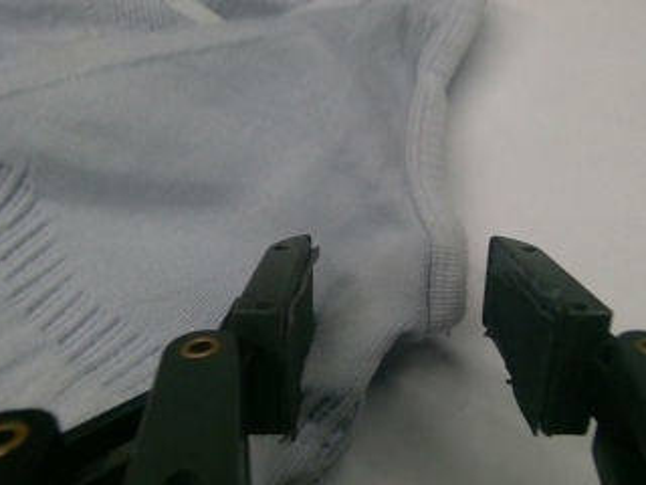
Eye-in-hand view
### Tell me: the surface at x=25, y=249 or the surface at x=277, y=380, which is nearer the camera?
the surface at x=277, y=380

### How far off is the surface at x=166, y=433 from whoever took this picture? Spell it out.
five centimetres

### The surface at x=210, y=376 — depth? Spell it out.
six centimetres

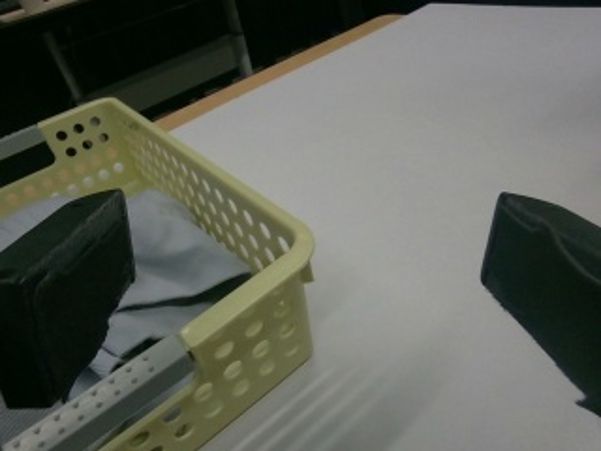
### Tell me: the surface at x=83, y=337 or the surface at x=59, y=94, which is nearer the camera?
the surface at x=83, y=337

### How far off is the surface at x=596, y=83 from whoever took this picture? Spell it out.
forty centimetres

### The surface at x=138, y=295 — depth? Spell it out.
twenty-one centimetres

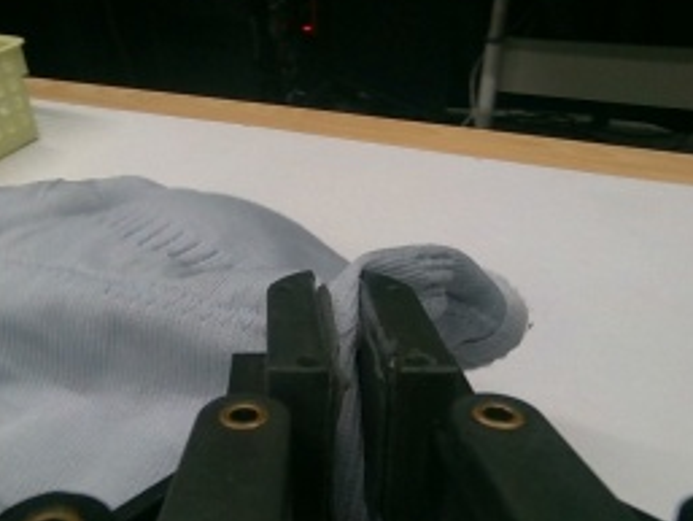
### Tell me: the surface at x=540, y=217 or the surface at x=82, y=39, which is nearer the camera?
the surface at x=540, y=217

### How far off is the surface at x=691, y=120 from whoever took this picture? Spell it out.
one hundred ninety-four centimetres

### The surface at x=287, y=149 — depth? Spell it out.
forty-seven centimetres

